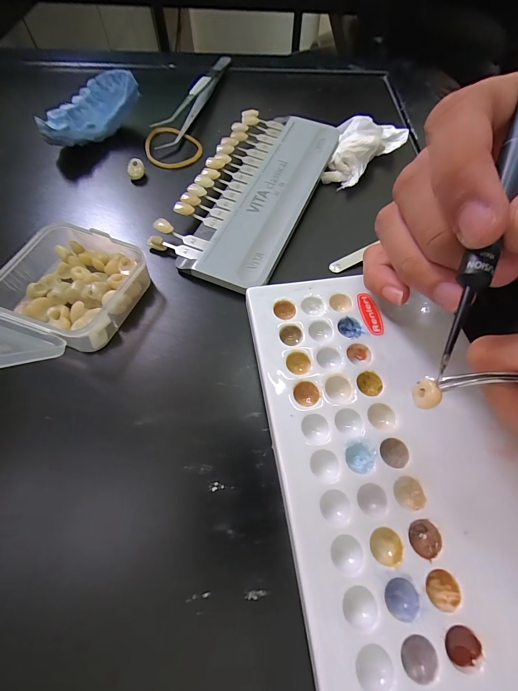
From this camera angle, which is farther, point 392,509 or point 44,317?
point 44,317

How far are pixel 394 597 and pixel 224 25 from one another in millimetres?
464

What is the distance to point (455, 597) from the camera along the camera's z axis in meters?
0.098

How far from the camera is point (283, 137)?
214 mm

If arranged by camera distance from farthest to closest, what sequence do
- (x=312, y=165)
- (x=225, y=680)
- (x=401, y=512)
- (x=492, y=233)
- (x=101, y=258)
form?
(x=225, y=680), (x=312, y=165), (x=101, y=258), (x=401, y=512), (x=492, y=233)

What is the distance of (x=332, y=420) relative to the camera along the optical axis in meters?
0.123

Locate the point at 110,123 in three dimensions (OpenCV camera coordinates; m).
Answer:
(-0.102, -0.152, 0.218)

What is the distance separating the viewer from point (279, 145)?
0.209m

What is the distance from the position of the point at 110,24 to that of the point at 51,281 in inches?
12.49

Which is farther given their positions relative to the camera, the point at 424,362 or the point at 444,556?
the point at 424,362

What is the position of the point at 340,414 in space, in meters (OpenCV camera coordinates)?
(0.032, 0.027, 0.125)

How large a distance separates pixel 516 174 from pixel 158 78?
319mm

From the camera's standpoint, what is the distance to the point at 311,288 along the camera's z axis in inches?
6.00

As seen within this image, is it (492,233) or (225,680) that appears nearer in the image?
(492,233)

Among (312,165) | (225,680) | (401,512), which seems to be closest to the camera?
(401,512)

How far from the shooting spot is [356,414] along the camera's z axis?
12.5cm

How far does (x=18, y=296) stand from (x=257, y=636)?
37.3 centimetres

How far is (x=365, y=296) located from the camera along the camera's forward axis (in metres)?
0.151

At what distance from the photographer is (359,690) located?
0.285 ft

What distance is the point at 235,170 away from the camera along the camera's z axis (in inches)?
7.91

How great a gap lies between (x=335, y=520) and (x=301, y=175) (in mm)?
187

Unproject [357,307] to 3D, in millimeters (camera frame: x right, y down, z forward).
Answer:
(46, -18, 148)

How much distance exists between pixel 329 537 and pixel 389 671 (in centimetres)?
3.5
